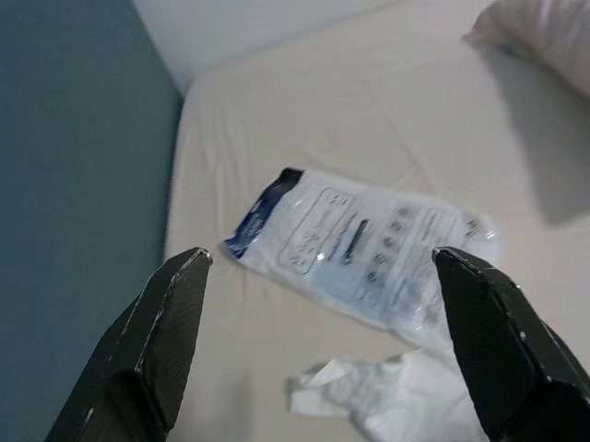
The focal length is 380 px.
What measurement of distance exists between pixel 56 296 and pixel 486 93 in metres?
0.601

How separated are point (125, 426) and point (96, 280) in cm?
39.5

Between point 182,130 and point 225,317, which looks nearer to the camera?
point 225,317

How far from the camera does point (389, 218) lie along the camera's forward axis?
1.552 feet

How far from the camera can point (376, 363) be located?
369 millimetres

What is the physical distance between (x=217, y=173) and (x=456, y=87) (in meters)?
0.406

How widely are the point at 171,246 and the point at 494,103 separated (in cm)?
51.1

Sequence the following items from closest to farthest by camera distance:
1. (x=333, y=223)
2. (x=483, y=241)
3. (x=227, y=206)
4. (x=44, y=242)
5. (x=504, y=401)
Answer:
(x=504, y=401) → (x=44, y=242) → (x=483, y=241) → (x=333, y=223) → (x=227, y=206)

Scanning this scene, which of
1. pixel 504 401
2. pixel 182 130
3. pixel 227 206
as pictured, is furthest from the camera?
pixel 182 130

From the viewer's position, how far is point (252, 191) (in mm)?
586

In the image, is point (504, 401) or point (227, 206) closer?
point (504, 401)

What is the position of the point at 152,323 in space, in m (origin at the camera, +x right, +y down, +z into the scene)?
(-0.028, 0.020, 0.073)

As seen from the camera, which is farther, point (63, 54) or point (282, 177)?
point (282, 177)

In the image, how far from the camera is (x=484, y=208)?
1.464 ft

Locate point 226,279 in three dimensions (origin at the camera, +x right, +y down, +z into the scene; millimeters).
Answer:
(-95, 77, 501)

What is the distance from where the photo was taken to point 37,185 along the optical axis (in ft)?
1.175

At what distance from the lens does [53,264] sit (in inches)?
14.03

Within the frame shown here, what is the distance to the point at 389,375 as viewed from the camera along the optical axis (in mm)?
363

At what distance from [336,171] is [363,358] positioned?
0.270 m

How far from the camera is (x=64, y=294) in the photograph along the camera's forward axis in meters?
0.363

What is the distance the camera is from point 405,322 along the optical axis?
0.396m

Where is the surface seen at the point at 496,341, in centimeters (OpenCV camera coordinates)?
(4.0, 2.4, 7.7)

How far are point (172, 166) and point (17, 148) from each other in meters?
0.356
